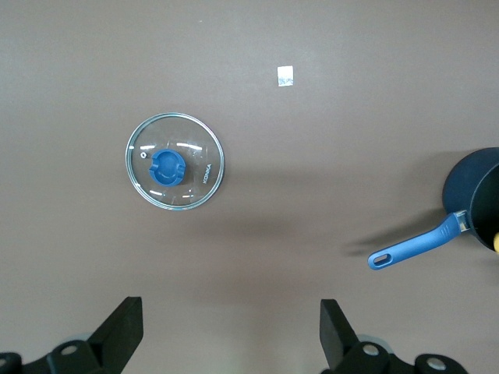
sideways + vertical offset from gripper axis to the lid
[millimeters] 115 millimetres left, then 62 millimetres up.
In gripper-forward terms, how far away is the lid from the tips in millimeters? 338 millimetres.
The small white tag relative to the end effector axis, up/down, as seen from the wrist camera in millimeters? 220 millimetres up.
